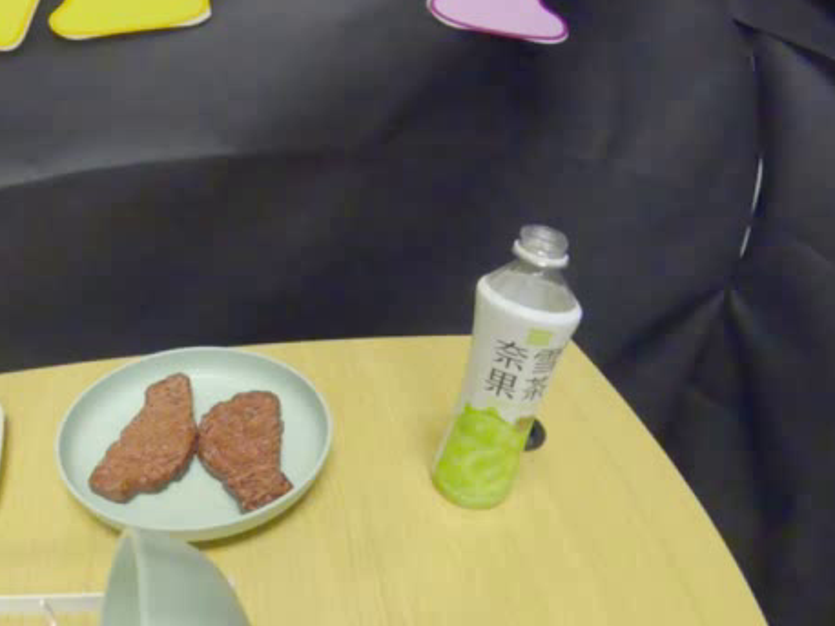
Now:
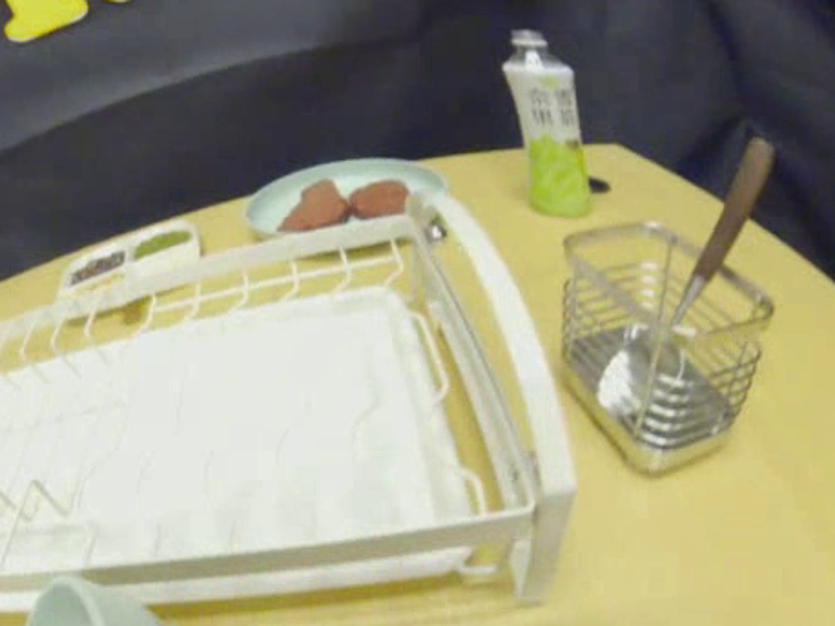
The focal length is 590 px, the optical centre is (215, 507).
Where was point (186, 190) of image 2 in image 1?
[32, 326]
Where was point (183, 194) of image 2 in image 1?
[28, 330]
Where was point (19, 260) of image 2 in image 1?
out of view
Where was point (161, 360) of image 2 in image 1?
out of view
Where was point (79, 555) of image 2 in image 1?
out of view
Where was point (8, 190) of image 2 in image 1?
out of view
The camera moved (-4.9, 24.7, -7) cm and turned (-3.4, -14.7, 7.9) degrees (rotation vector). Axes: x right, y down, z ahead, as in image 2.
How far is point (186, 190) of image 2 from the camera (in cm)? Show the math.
Same point in image 1: (32, 326)
Lens distortion: too large to triangulate
Depth ~ 69.5 cm
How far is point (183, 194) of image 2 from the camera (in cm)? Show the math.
Same point in image 1: (28, 330)
Lens distortion: too large to triangulate
Depth ~ 70.1 cm
